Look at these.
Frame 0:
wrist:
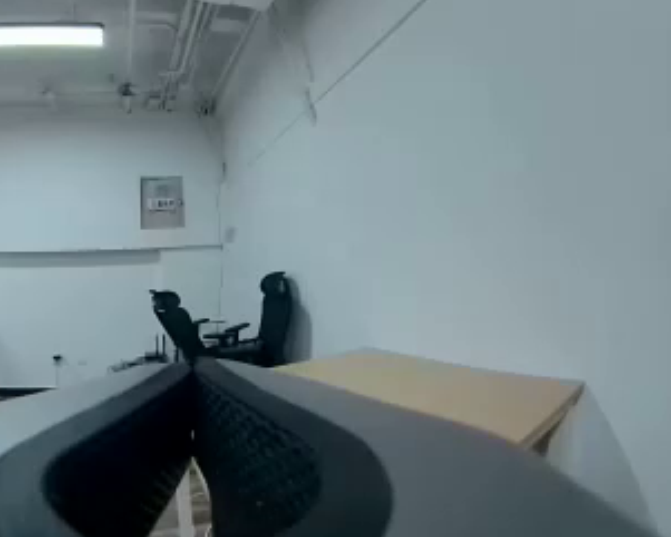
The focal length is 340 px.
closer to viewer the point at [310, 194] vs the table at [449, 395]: the table at [449, 395]
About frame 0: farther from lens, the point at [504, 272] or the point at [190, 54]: the point at [190, 54]
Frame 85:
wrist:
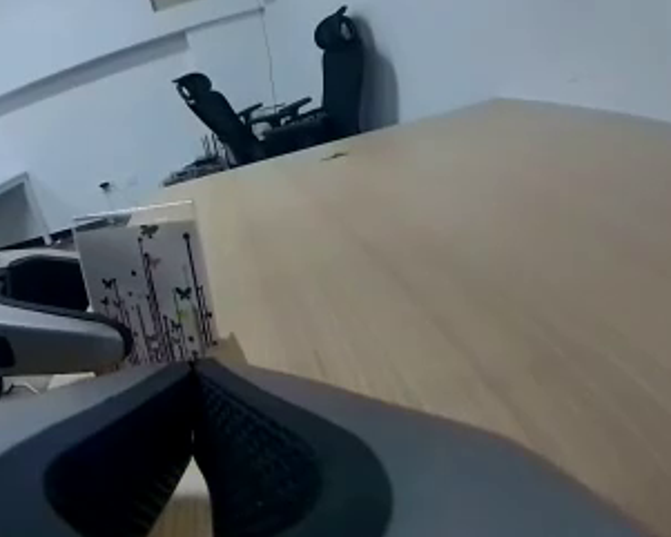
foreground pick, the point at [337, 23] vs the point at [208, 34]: the point at [337, 23]
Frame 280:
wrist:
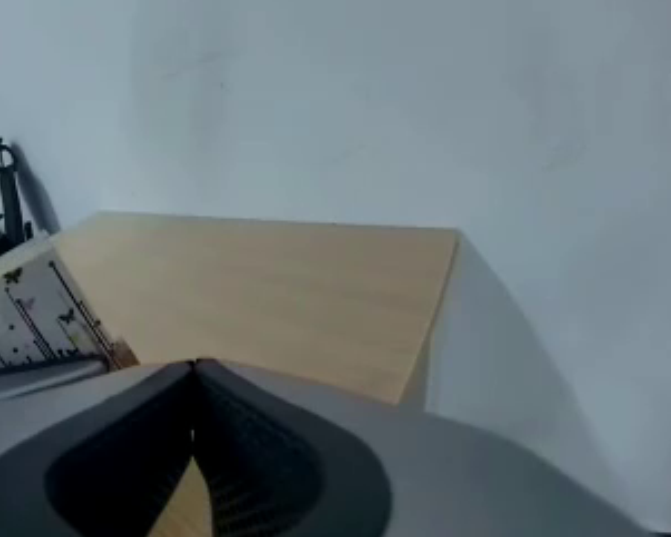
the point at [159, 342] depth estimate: 1 foot
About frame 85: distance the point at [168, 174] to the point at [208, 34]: 4 feet
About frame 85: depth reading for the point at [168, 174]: 8 feet
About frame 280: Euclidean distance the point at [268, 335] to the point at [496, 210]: 1 foot
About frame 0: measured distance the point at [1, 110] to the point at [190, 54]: 7 feet
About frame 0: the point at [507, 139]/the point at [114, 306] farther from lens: the point at [114, 306]
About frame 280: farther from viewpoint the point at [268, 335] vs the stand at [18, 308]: the point at [268, 335]
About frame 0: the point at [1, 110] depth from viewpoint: 6 feet
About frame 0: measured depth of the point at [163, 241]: 10 feet
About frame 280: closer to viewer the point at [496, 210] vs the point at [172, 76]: the point at [496, 210]
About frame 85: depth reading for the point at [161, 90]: 7 feet
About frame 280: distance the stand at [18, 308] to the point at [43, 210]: 5 feet
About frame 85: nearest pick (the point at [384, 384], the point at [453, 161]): the point at [384, 384]
